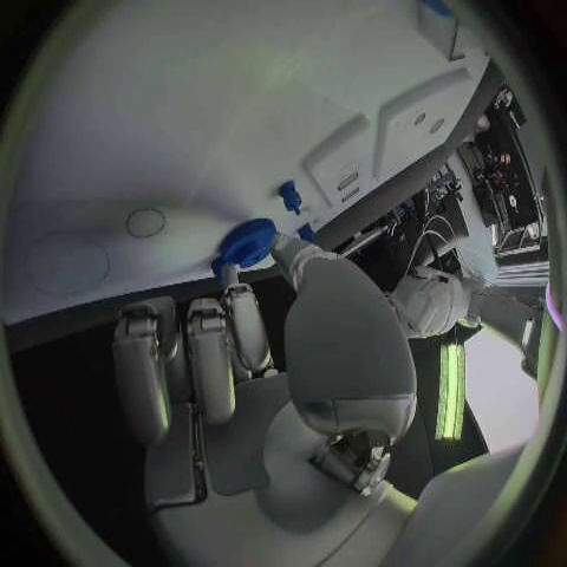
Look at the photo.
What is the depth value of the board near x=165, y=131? About 1.5 inches.
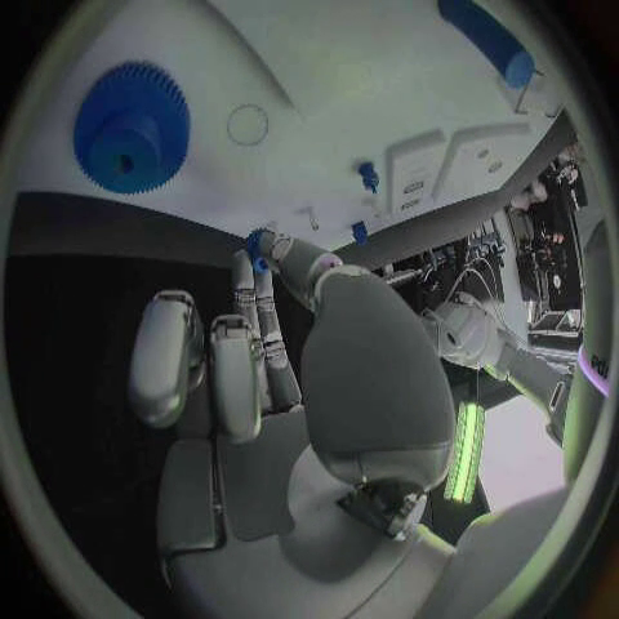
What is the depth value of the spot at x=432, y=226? About 12.0 inches.
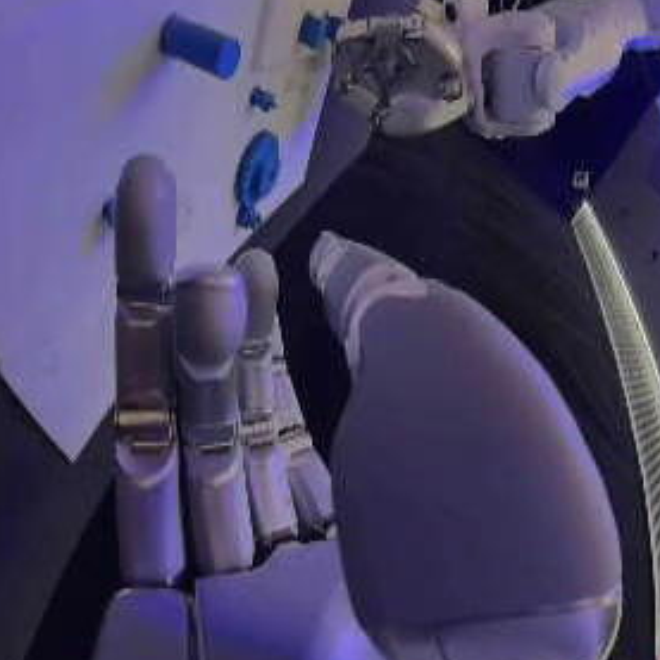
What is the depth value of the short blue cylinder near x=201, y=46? About 4.5 inches.
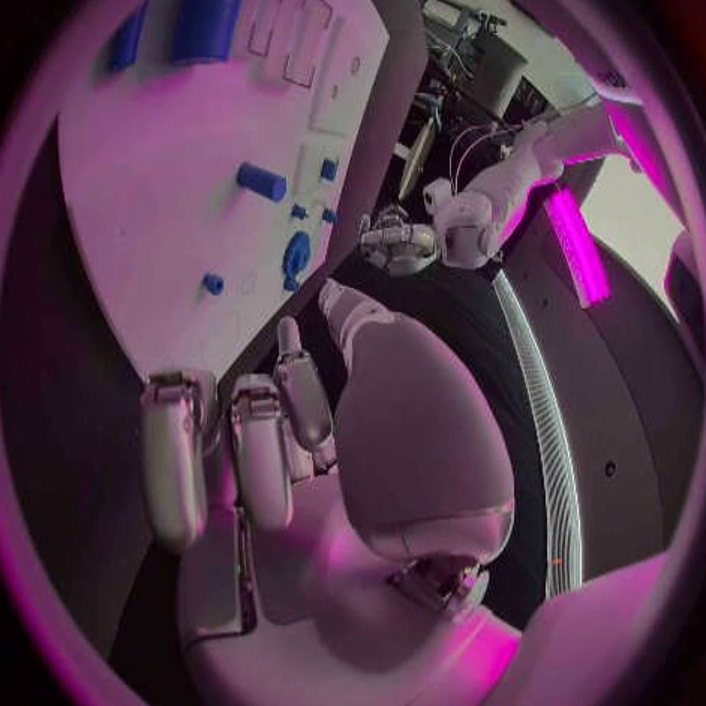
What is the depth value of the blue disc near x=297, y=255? About 11.0 inches.
